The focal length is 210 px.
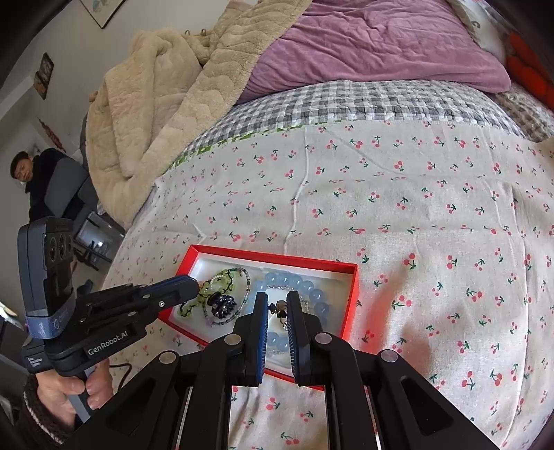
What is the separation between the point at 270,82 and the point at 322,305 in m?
0.532

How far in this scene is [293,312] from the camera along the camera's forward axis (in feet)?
0.315

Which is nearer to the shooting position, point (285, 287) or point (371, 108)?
point (285, 287)

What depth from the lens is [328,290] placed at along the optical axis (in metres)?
0.158

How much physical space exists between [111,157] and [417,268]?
0.940 meters

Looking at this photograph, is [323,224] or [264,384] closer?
[264,384]

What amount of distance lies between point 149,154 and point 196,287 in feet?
1.726

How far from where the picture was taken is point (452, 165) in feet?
0.637

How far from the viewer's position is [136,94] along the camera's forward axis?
456 mm

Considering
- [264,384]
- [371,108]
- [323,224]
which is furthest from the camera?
[371,108]

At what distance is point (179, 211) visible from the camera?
343 mm

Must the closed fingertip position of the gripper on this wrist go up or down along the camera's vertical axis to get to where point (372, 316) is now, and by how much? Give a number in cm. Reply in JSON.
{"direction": "down", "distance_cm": 2.8}

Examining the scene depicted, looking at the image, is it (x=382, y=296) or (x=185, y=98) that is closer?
(x=382, y=296)

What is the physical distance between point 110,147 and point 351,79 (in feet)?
2.685

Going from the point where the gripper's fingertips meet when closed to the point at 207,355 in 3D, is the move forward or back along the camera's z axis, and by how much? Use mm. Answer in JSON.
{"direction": "back", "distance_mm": 65}

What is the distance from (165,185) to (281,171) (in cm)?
32.7

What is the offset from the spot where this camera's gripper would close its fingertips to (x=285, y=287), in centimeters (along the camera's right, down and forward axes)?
(0.5, 0.0, 4.5)

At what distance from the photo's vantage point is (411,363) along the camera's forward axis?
12.3 centimetres

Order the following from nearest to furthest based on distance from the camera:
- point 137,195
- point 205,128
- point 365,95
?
1. point 365,95
2. point 205,128
3. point 137,195

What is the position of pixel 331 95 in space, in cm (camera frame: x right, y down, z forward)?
(10.0, -27.5, 31.9)

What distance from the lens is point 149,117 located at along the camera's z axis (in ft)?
1.704

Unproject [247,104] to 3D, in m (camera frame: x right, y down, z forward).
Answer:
(-0.080, -0.363, 0.469)

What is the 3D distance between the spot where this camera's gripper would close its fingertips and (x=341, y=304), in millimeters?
50

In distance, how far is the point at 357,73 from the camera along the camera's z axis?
1.145 feet

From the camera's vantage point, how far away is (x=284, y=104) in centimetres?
35.6

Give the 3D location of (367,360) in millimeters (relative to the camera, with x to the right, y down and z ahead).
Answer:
(33, 43, 65)

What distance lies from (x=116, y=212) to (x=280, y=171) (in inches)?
23.84
